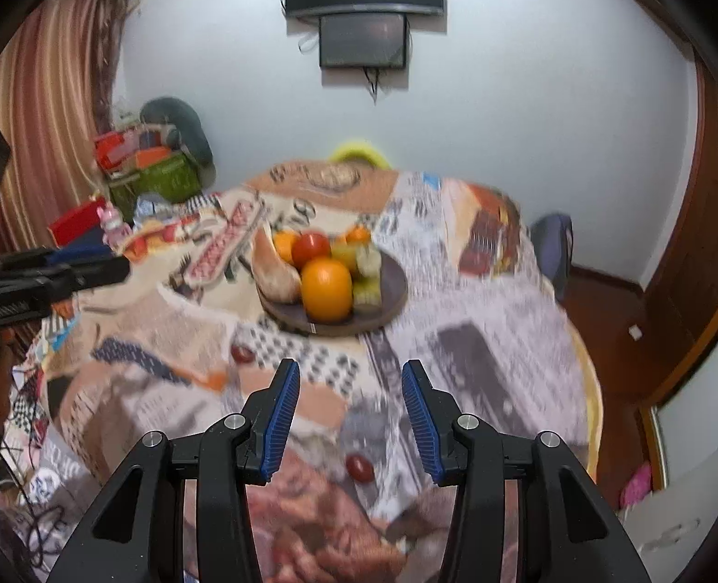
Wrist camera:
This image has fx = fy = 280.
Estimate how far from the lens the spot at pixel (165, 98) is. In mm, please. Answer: 1080 millimeters.
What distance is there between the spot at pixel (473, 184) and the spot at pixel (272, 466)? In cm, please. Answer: 71.4 centimeters.
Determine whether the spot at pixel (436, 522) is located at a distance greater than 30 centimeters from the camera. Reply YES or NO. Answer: NO.
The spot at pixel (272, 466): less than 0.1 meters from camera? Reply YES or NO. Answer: YES.
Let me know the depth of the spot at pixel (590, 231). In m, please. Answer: 1.254 meters.
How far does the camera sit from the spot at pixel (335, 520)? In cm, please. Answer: 16.8 centimeters.
